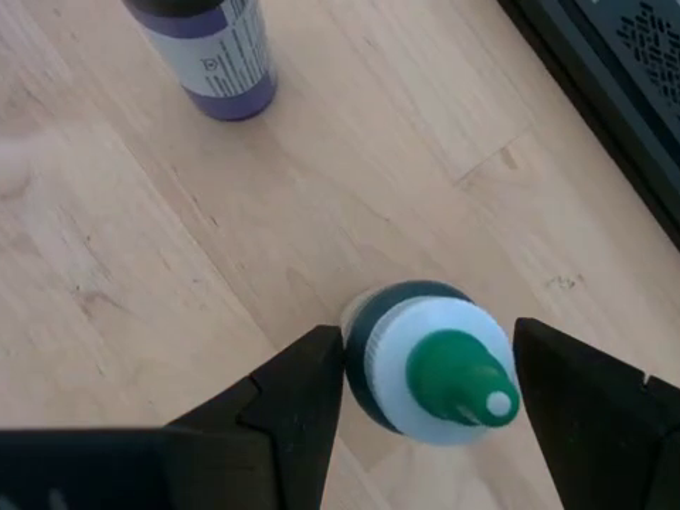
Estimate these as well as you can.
If the photo were rotated 180 degrees, would the purple bottle at (207, 51) be to the left or right of the green-topped bottle at (429, 360)?
right
From the camera's view, which of the two is not the rightmost: the purple bottle at (207, 51) or the green-topped bottle at (429, 360)?
the purple bottle
Is `depth(the purple bottle at (207, 51)) - depth(the green-topped bottle at (429, 360))` negative or positive?
positive
Flicking between left and right images of a stereo camera here, which would appear to jump less: the purple bottle at (207, 51) or the green-topped bottle at (429, 360)?
the purple bottle
Treating the image as a 2D array with row 0 at the bottom, is the green-topped bottle at (429, 360) in a lower-numbered row than the purple bottle at (207, 51)?
yes
